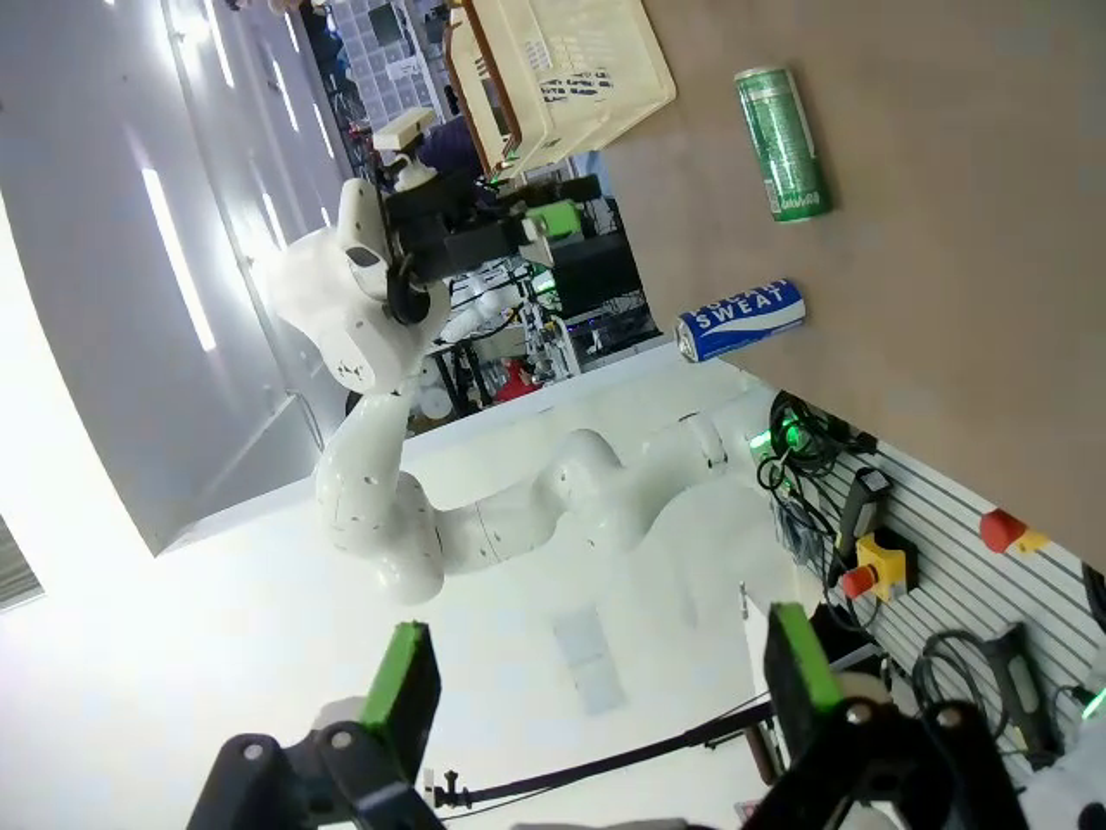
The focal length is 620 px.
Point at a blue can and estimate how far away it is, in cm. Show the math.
Location: (738, 319)
Opposite edges: (732, 297), (749, 345)
Span in the image = √((749 - 732)² + (345 - 297)²) = 51 px
True span ≈ 5.1 cm
Distance from the camera = focal length · true span / span in the image = 620 · 5.1 / 51 = 62.0 cm
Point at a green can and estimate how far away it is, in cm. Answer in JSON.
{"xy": [783, 142], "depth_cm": 45.4}
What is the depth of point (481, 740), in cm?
236.3
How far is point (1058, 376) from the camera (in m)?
0.297
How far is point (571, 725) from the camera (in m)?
2.421
